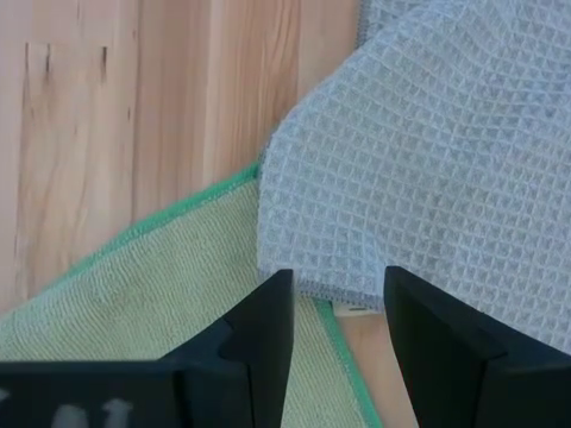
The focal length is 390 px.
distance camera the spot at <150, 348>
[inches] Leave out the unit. 7.1
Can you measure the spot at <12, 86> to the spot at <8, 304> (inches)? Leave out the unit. 4.1
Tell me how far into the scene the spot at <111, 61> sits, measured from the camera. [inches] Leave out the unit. 7.4
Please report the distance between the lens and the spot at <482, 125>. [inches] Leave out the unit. 7.2
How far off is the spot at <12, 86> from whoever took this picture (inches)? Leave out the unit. 7.4
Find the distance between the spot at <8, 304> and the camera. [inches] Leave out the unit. 7.3
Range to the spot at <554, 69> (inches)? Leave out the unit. 7.2
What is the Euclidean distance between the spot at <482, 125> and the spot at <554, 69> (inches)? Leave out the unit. 1.8
